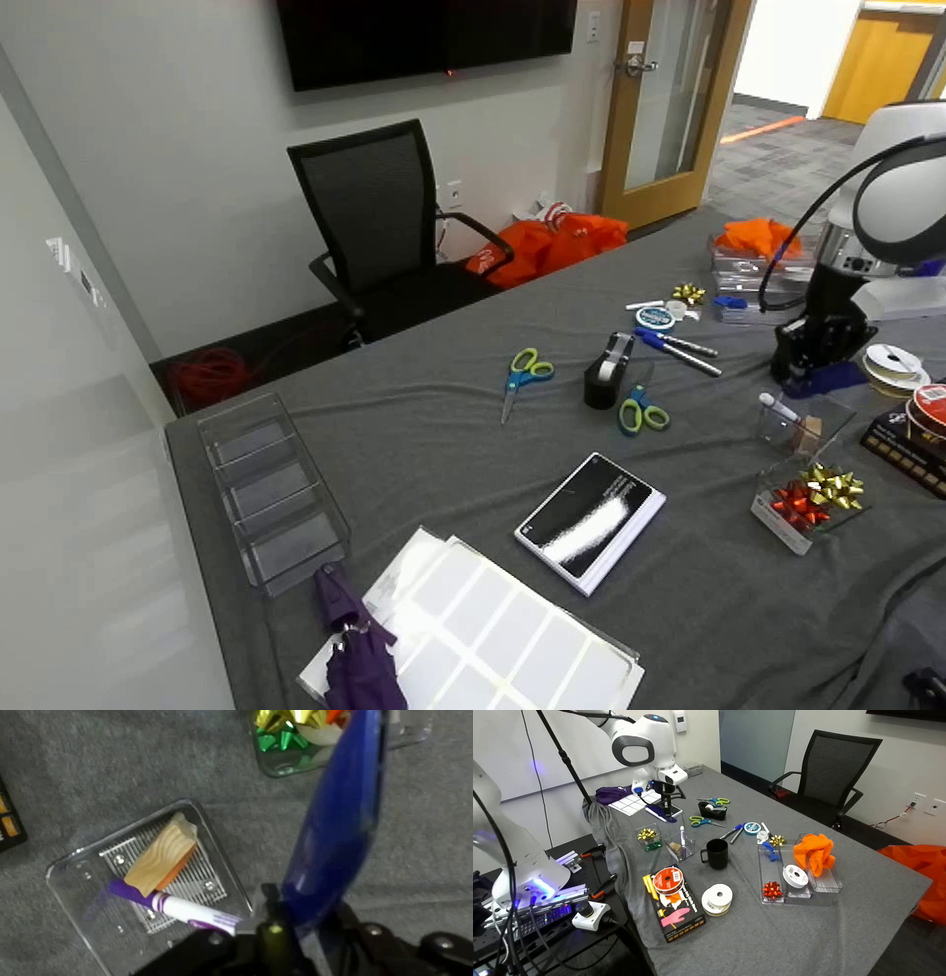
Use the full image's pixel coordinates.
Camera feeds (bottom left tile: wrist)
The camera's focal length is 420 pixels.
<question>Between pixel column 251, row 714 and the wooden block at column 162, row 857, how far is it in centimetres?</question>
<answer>12.2 cm</answer>
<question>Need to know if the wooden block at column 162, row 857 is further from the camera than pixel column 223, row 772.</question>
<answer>nope</answer>
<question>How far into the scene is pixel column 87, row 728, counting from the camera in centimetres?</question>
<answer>29.8 cm</answer>
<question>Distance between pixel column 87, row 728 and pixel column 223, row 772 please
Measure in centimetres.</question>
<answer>10.1 cm</answer>
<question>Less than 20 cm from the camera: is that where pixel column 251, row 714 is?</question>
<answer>nope</answer>
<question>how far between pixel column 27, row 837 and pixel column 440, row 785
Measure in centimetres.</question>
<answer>31.2 cm</answer>
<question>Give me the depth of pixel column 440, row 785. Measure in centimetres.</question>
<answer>32.1 cm</answer>
